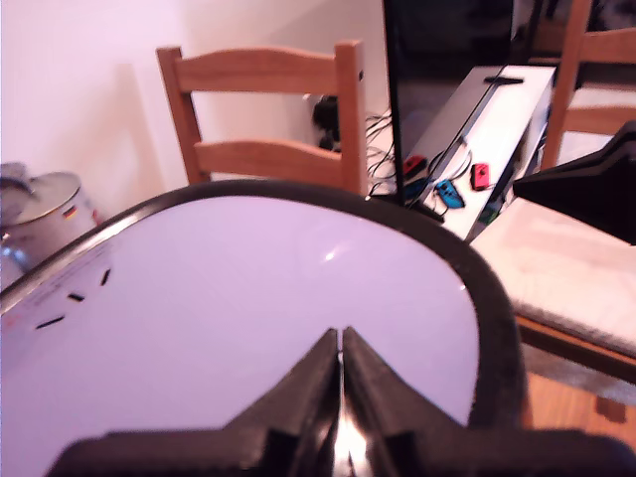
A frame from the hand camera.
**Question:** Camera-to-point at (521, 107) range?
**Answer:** 115.2 centimetres

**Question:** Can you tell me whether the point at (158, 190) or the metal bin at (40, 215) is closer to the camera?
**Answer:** The metal bin at (40, 215)

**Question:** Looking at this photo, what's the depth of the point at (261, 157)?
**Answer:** 63.7 centimetres

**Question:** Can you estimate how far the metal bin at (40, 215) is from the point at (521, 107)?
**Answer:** 110.5 centimetres

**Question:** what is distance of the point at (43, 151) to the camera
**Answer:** 57.8 centimetres

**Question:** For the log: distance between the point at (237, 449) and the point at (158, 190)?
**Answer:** 73.6 centimetres

